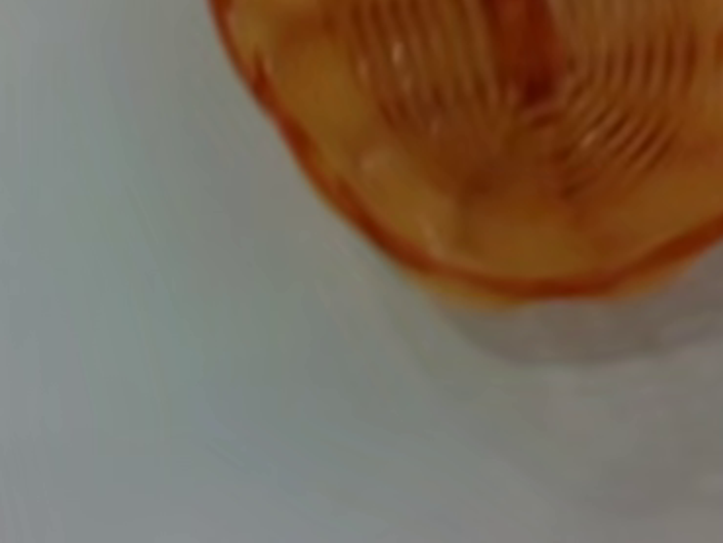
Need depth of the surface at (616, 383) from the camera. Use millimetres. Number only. 260
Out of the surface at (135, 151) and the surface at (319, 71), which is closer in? surface at (319, 71)
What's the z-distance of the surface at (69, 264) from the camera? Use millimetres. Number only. 276
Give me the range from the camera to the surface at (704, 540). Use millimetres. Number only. 249
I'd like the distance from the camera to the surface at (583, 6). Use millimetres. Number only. 261
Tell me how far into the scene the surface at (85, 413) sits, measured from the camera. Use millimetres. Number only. 264
